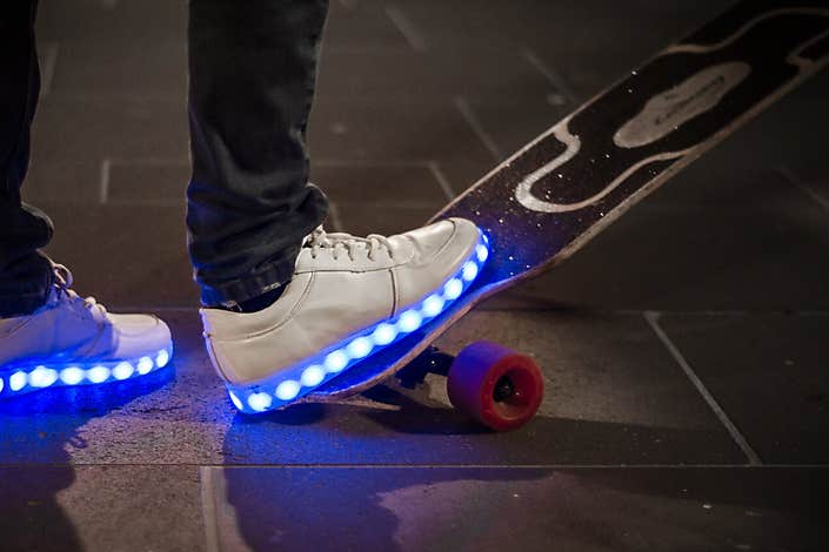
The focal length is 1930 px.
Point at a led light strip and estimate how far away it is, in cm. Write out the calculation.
Pixel: (356, 343)
Opposite edges: (243, 411), (488, 256)
Size in pixels = √((488 - 243)² + (411 - 256)²) = 290 px
True size ≈ 27.3 cm
Depth = focal length · true size / size in pixels = 1930 · 27.3 / 290 = 181.7 cm
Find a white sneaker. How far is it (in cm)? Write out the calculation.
Pixel: (341, 308)
Opposite edges: (219, 374), (480, 233)
Size in pixels = √((480 - 219)² + (374 - 233)²) = 297 px
True size ≈ 27.7 cm
Depth = focal length · true size / size in pixels = 1930 · 27.7 / 297 = 180.0 cm
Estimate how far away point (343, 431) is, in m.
1.845
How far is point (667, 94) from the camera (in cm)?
207.4
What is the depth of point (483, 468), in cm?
178.9
